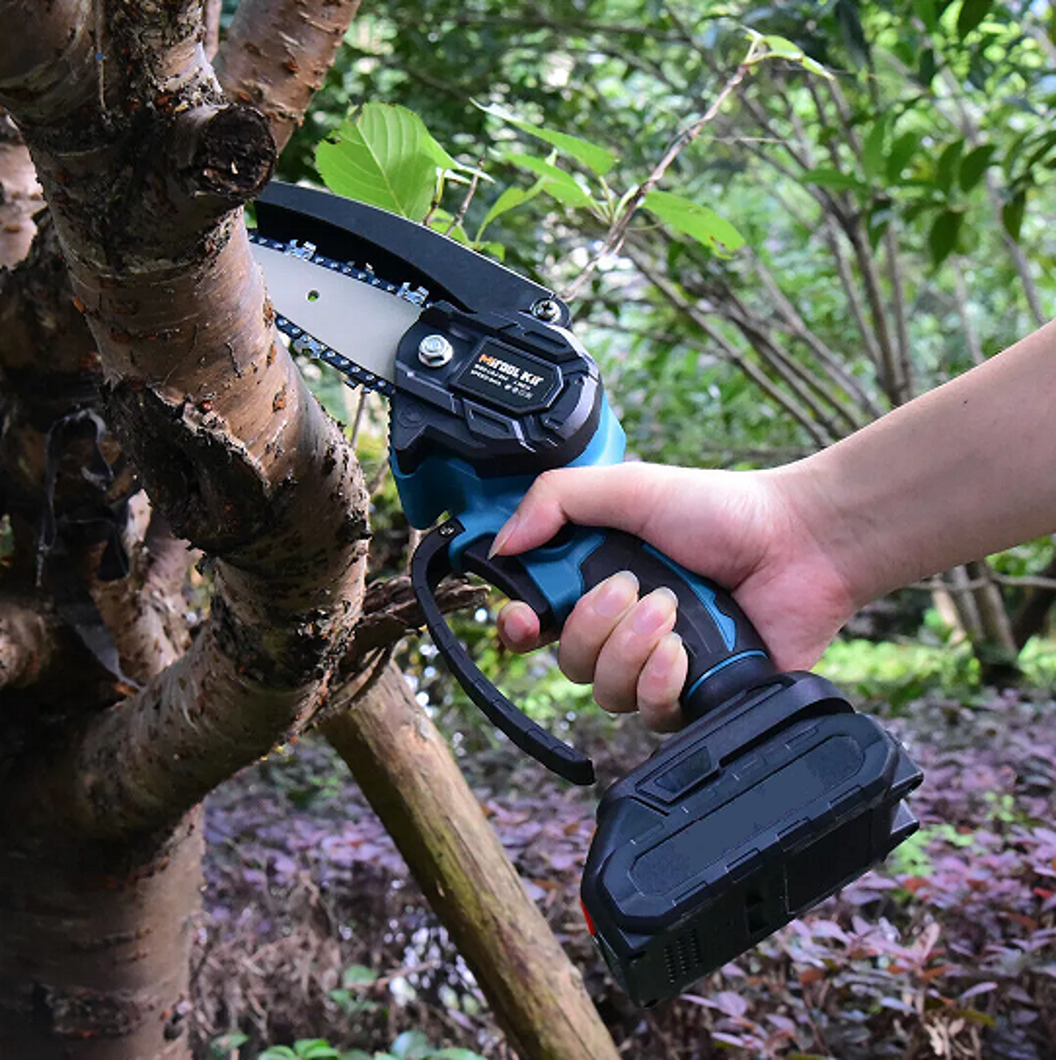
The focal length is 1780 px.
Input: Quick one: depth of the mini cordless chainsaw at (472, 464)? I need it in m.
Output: It's roughly 0.599 m from the lens.
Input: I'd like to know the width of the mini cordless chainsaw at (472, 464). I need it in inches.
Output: Around 3.1 in across.
